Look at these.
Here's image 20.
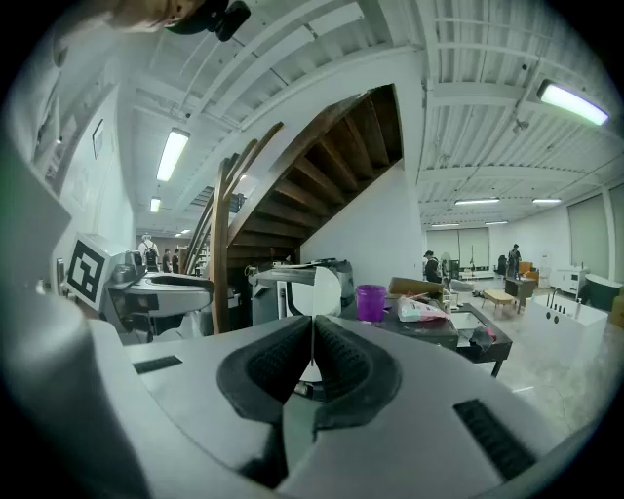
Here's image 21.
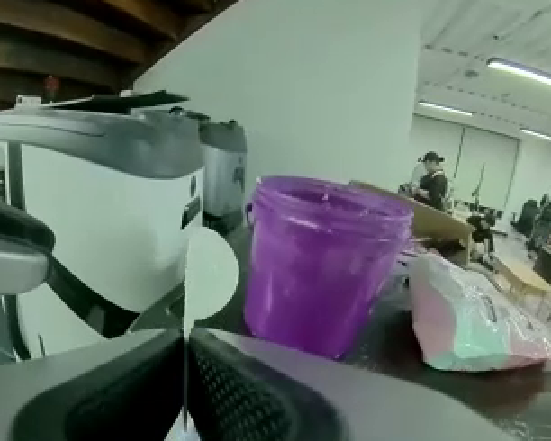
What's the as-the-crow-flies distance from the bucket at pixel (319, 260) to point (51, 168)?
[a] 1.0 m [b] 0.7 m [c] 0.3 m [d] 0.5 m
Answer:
d
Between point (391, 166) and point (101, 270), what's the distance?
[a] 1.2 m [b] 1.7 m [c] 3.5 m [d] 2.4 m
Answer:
b
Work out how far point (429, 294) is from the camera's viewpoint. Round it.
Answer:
0.4 m.
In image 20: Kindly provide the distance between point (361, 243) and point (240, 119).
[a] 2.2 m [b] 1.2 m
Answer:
a
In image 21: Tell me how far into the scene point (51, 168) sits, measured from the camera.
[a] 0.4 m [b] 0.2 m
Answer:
a
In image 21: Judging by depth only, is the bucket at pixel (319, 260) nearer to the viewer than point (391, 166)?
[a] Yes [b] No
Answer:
a
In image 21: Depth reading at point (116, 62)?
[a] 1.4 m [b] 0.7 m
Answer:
a
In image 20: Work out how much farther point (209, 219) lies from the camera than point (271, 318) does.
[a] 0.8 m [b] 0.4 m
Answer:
a
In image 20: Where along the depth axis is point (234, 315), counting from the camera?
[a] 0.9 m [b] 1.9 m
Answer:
b
